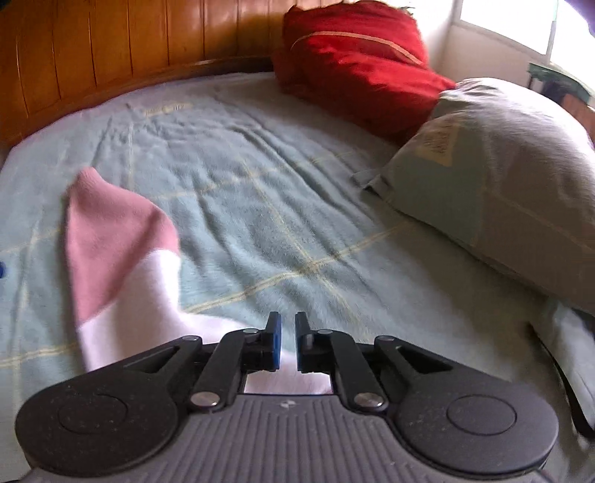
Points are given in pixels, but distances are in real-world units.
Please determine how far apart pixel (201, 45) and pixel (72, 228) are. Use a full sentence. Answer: The vector from pixel (201, 45) to pixel (72, 228) has a length of 817 mm.
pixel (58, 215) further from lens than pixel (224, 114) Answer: no
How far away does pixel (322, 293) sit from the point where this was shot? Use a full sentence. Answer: The range from the camera to pixel (322, 293) is 234 mm.
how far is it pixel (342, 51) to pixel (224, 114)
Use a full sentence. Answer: Pixel (342, 51) and pixel (224, 114) are 330 mm apart.
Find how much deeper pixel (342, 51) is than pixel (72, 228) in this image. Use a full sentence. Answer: Pixel (342, 51) sits deeper in the scene than pixel (72, 228), by 284 mm.
